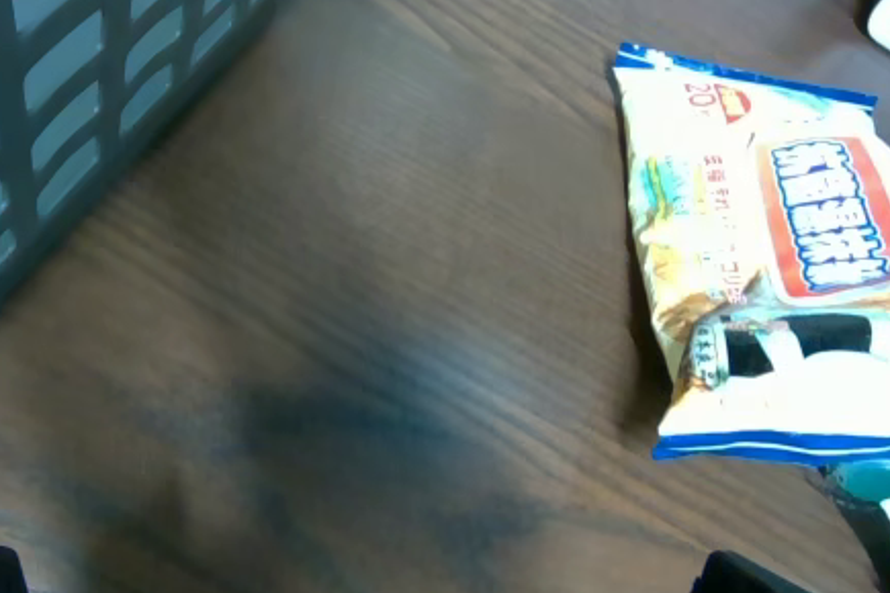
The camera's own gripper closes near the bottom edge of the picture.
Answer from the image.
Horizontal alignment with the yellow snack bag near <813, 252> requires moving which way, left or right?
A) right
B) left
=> A) right
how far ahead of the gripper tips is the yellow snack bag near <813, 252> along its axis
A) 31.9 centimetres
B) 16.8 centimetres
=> B) 16.8 centimetres
